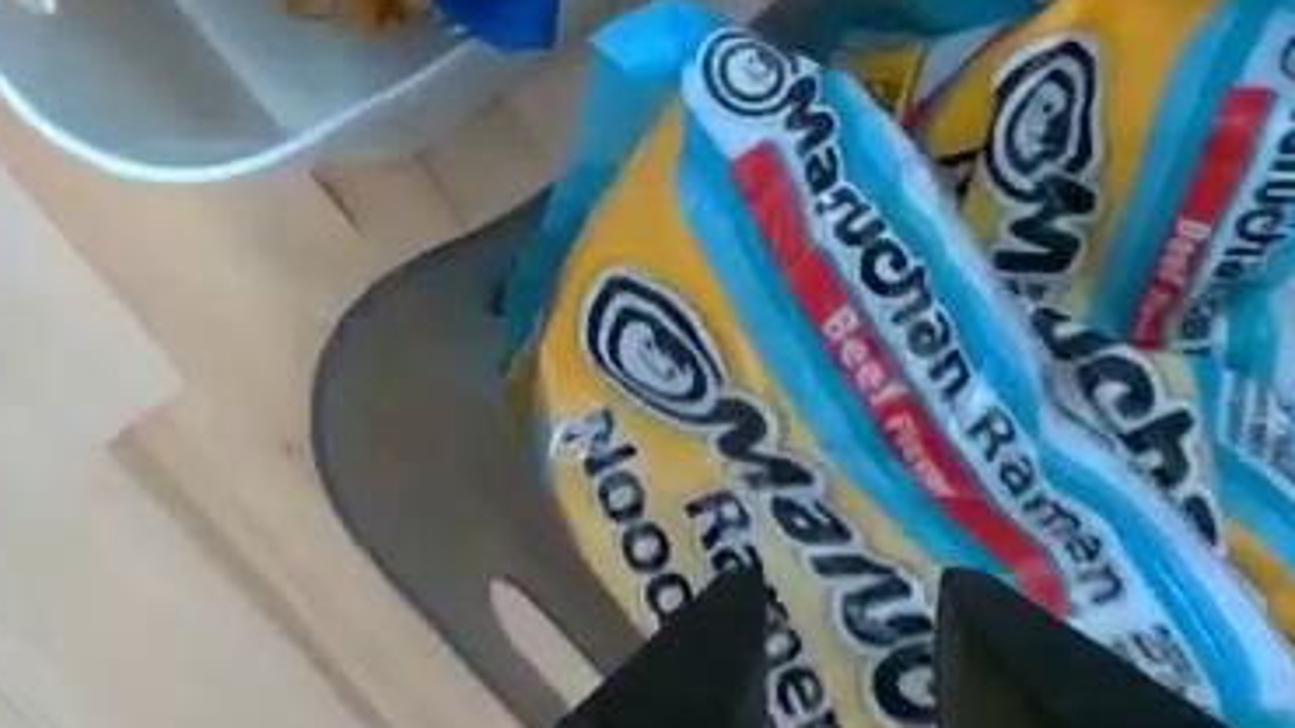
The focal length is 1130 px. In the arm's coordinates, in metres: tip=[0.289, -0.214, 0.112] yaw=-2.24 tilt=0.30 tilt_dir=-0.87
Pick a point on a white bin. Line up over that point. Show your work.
White bin: pixel (141, 1)
Spot straight below the gripper: (816, 570)
Offset right in the picture ≈ -0.116 m
Offset up in the picture ≈ 0.092 m
Picture right, in the arm's axes = (cos(yaw), sin(yaw)) = (cos(-2.24), sin(-2.24)) = (-0.620, -0.784)
Picture up, in the arm's axes = (-sin(yaw), cos(yaw)) = (0.784, -0.620)
Move = offset right * picture right + offset up * picture up = -0.116 * (-0.620, -0.784) + 0.092 * (0.784, -0.620) = (0.144, 0.034) m
Target = tip + move = (0.289, -0.214) + (0.144, 0.034) = (0.433, -0.180) m
Length of the move = sqrt(0.144^2 + 0.034^2) = 0.148 m
Lined up to begin with (within 0.02 m)? 0.148 >= 0.02, so no
